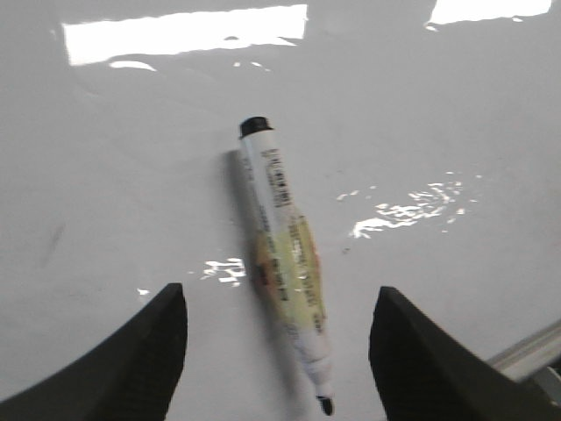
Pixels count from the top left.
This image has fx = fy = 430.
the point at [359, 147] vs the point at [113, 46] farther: the point at [359, 147]
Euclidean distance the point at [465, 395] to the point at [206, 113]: 6.0 inches
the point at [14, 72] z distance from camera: 6.3 inches
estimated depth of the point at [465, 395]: 2.7 inches
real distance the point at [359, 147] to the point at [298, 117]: 1.5 inches
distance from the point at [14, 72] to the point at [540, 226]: 11.4 inches
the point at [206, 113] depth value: 7.5 inches
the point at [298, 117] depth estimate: 8.3 inches
